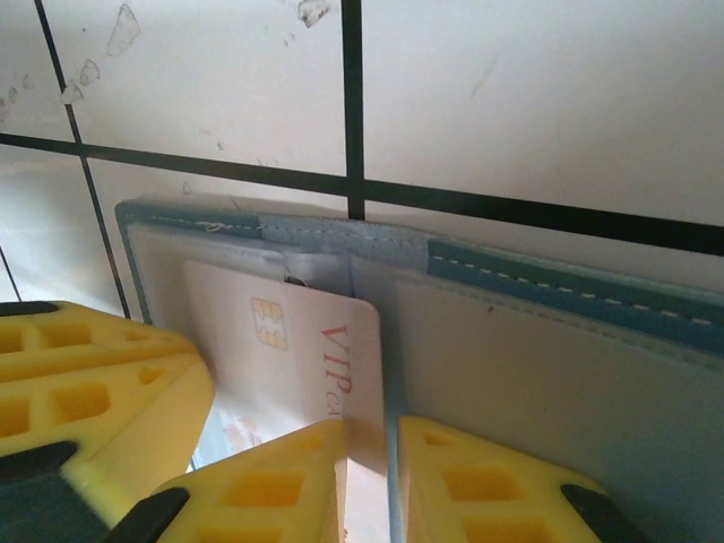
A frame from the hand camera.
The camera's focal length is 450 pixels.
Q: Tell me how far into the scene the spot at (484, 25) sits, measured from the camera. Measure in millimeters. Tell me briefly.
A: The camera is 63 millimetres from the spot at (484, 25).
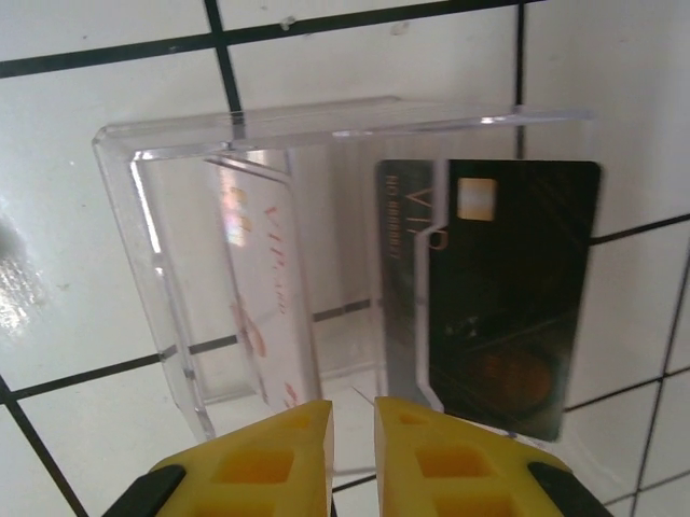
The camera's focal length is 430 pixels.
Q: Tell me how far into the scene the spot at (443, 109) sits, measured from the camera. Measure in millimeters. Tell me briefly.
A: The camera is 146 millimetres from the spot at (443, 109).
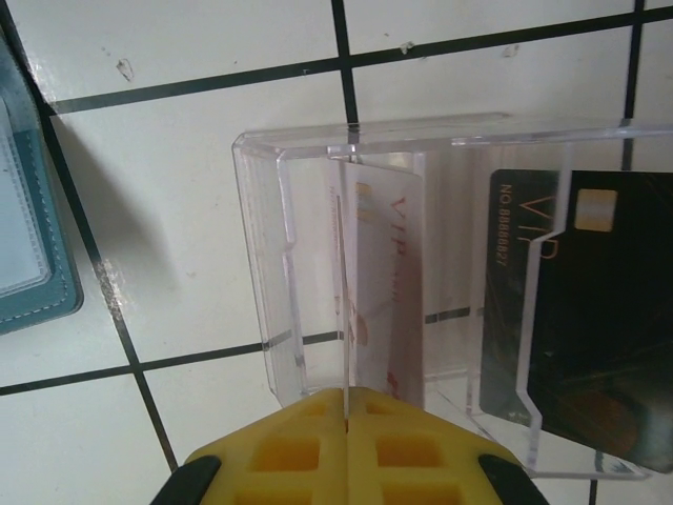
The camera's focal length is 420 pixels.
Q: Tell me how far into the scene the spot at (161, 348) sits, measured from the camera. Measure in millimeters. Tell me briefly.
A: The camera is 166 millimetres from the spot at (161, 348).
